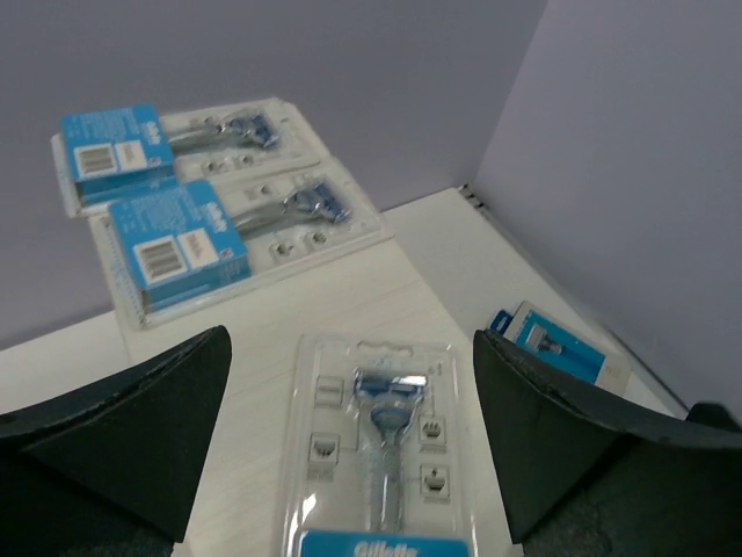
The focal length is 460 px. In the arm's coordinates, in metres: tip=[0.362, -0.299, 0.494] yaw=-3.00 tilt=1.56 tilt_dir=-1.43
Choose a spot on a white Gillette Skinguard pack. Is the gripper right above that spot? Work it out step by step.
White Gillette Skinguard pack: at (375, 475)
Going straight down, the gripper lands at: (325, 458)
Error right in the picture ≈ 0.027 m
Error up in the picture ≈ -0.008 m
Picture right, in the arm's axes = (cos(yaw), sin(yaw)) = (cos(-3.00), sin(-3.00)) = (-0.990, -0.141)
Picture up, in the arm's axes = (-sin(yaw), cos(yaw)) = (0.141, -0.990)
Move = error right × picture right + error up × picture up = 0.027 × (-0.990, -0.141) + (-0.008) × (0.141, -0.990) = (-0.028, 0.004) m
Goal = tip + move = (0.362, -0.299) + (-0.028, 0.004) = (0.334, -0.295) m
Distance to move = √((-0.028)² + 0.004²) = 0.028 m
Lined up (within 0.02 m)? 0.028 ≥ 0.02, so no
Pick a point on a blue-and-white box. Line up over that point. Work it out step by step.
Blue-and-white box: at (183, 250)
Going straight down, the gripper lands at: (325, 458)
Error right in the picture ≈ -0.101 m
Error up in the picture ≈ 0.115 m
Picture right, in the arm's axes = (cos(yaw), sin(yaw)) = (cos(-3.00), sin(-3.00)) = (-0.990, -0.141)
Picture up, in the arm's axes = (-sin(yaw), cos(yaw)) = (0.141, -0.990)
Move = error right × picture right + error up × picture up = -0.101 × (-0.990, -0.141) + 0.115 × (0.141, -0.990) = (0.116, -0.100) m
Goal = tip + move = (0.362, -0.299) + (0.116, -0.100) = (0.478, -0.399) m
Distance to move = √(0.116² + (-0.100)²) = 0.153 m
Lined up to begin with (within 0.02 m)? 0.153 ≥ 0.02, so no
